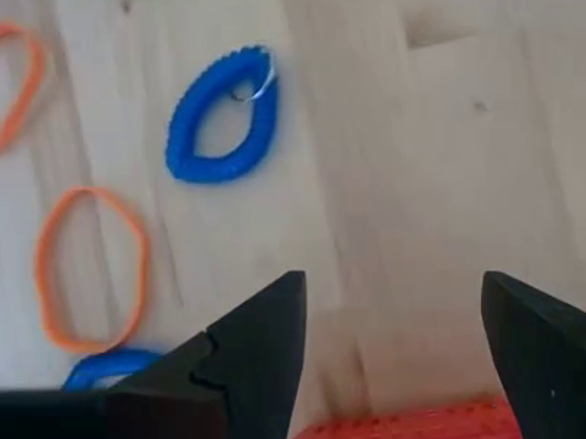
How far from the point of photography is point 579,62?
0.173 meters

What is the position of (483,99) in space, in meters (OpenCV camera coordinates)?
(0.077, -0.049, 0.179)

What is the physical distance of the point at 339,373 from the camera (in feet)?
0.618

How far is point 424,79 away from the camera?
7.22 inches

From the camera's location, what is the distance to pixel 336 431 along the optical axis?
174 mm

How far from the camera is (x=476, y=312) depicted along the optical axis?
17.9 centimetres

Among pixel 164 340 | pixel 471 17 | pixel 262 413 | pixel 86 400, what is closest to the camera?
pixel 86 400

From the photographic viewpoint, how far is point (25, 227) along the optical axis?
8.36 inches

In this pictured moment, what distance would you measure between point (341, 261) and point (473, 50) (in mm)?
101

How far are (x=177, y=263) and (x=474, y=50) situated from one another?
14.9 cm

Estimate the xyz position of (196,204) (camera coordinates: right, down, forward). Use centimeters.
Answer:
(-3.9, -0.6, 19.9)

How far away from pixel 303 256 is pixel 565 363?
0.422ft

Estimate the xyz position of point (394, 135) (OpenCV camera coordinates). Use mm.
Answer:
(41, -34, 185)

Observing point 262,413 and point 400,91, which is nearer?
point 262,413

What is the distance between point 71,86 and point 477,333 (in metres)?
0.197

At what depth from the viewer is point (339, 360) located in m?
0.188

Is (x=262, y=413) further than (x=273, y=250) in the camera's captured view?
No

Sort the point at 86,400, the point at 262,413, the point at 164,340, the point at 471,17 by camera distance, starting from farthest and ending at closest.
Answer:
the point at 164,340 > the point at 471,17 > the point at 262,413 > the point at 86,400

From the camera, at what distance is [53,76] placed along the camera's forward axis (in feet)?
0.690

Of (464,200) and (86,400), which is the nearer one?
(86,400)

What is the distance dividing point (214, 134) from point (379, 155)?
6.8 cm

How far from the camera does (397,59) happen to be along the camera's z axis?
18.5 centimetres

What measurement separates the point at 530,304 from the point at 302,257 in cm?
11.7
